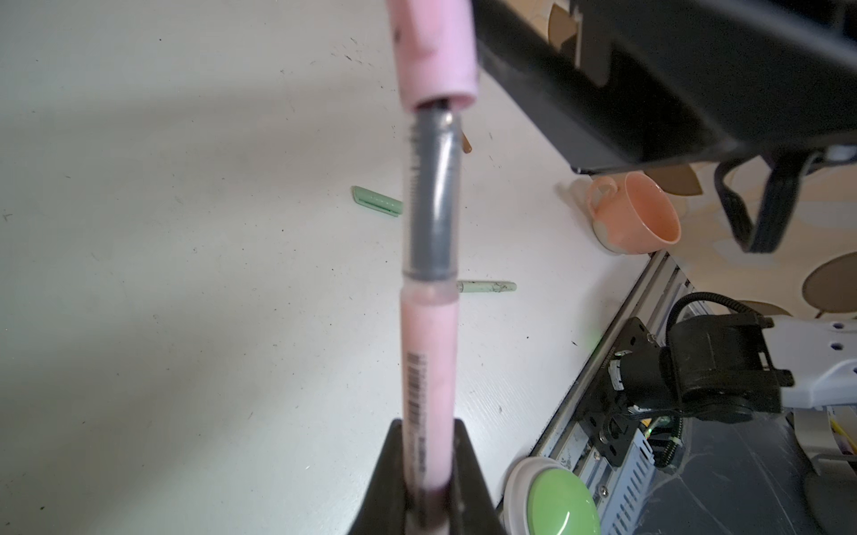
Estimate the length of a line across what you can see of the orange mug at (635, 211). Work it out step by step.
Actual size ~ 12.9 cm
Edge pixels: (592, 222), (671, 203)
Size in the image = sqrt((671 - 592)**2 + (222 - 203)**2) = 81 px
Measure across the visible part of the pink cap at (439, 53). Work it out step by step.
Actual size ~ 1.3 cm
Edge pixels: (395, 57), (475, 50)
Size in the image = sqrt((475 - 395)**2 + (57 - 50)**2) = 80 px
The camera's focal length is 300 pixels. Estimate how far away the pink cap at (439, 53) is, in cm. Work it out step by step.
Distance from the camera = focal length * actual size / size in the image = 300 * 1.3 / 80 = 4.9 cm
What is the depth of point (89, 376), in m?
0.194
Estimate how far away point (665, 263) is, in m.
0.553
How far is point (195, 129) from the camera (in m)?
0.280
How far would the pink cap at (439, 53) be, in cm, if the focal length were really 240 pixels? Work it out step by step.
Distance from the camera = focal length * actual size / size in the image = 240 * 1.3 / 80 = 3.9 cm
